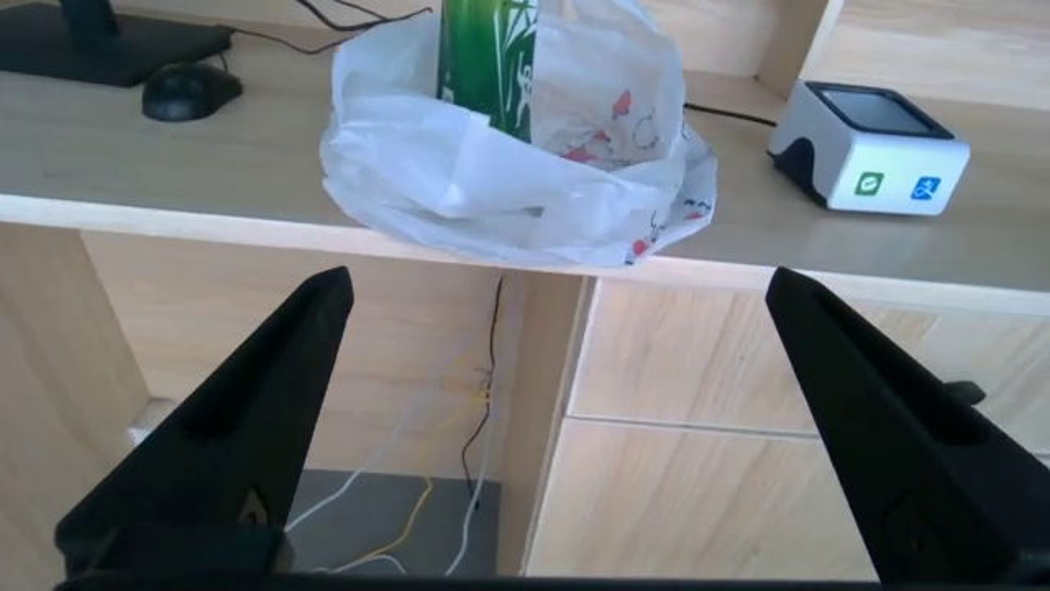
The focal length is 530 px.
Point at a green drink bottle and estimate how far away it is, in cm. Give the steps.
Pixel: (489, 59)
Endpoints: (439, 66), (532, 71)
Apparent size = √((532 − 439)² + (71 − 66)²) = 93 px
Actual size ≈ 5.9 cm
Distance = focal length × actual size / apparent size = 530 × 5.9 / 93 = 33.6 cm
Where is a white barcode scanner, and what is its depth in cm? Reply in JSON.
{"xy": [867, 146], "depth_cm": 36.8}
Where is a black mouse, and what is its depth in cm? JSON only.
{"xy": [187, 91], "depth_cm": 39.5}
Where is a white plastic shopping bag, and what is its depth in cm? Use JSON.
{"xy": [511, 156], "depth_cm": 20.1}
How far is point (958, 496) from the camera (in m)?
0.071
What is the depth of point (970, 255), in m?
0.364
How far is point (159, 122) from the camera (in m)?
0.392
